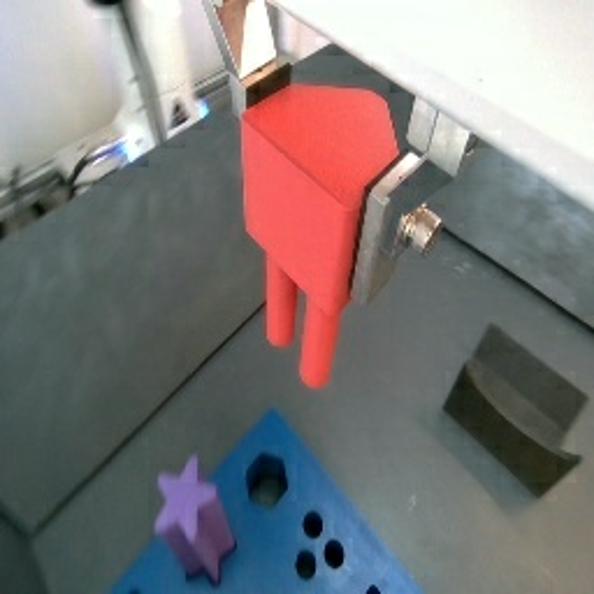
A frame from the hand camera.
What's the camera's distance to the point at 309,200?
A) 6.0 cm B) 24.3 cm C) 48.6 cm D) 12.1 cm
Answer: D) 12.1 cm
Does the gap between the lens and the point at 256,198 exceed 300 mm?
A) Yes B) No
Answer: B) No
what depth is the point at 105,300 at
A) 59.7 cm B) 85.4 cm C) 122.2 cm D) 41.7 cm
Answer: D) 41.7 cm
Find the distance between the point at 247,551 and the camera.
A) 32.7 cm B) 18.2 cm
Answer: A) 32.7 cm
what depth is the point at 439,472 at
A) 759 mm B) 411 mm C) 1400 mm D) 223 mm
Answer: B) 411 mm
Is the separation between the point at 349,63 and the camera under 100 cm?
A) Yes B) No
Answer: A) Yes
